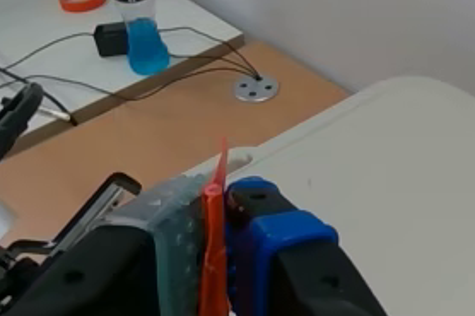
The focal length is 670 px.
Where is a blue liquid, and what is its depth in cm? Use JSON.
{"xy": [149, 55], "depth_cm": 113.0}
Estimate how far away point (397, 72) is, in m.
0.946
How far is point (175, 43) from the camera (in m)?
1.197
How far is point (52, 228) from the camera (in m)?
0.893
